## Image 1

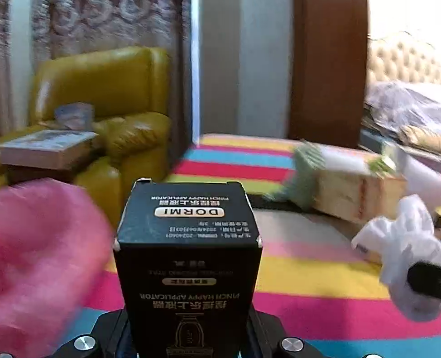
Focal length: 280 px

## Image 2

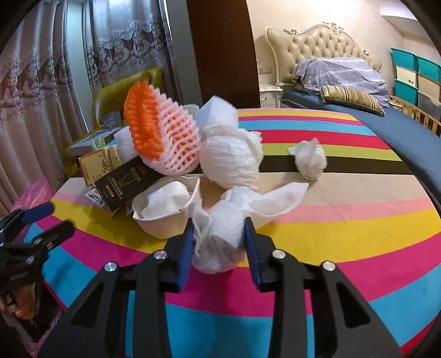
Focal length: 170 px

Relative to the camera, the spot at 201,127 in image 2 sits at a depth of 21.5 centimetres.
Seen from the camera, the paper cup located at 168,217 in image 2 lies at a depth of 14.5 centimetres.
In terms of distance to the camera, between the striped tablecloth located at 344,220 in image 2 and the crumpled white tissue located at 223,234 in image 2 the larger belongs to the striped tablecloth.
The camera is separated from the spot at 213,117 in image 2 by 21.8 centimetres.
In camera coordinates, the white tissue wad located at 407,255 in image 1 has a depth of 13.0 centimetres.
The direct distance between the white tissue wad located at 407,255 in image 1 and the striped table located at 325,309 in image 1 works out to 8.4 centimetres.
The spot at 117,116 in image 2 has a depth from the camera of 121.7 centimetres.
